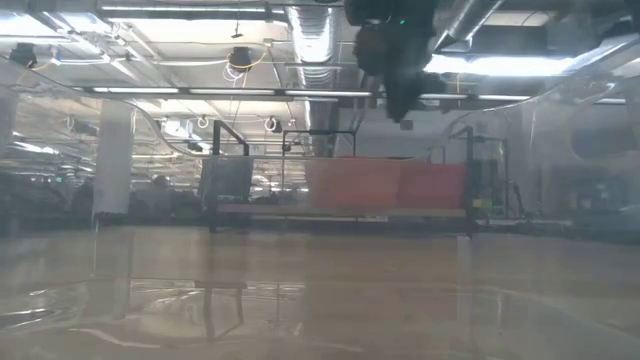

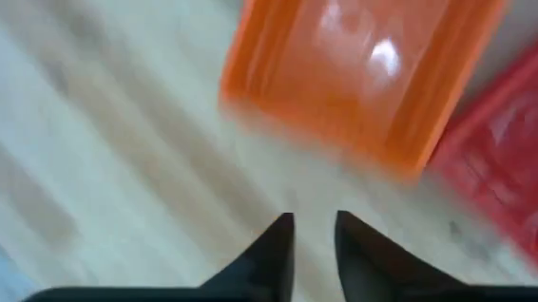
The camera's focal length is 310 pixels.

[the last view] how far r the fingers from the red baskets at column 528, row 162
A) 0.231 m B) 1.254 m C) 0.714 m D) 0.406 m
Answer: A) 0.231 m
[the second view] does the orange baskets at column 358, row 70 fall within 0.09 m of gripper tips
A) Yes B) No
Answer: B) No
